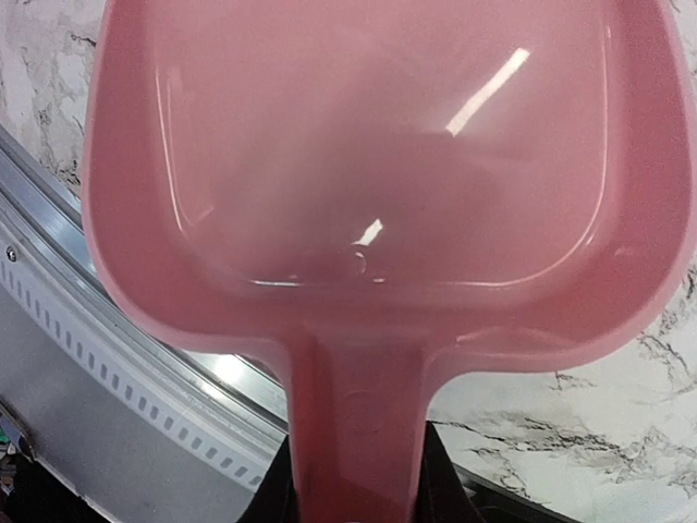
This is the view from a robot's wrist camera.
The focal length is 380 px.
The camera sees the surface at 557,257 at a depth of 9.4 cm.
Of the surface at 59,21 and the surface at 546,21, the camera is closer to the surface at 546,21.
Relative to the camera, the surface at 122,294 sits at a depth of 7.5 cm.
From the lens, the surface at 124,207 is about 8.8 cm away.
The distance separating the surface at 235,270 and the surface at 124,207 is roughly 3.7 cm.
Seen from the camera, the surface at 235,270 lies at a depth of 10.7 cm.
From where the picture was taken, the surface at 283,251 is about 10.6 cm away.
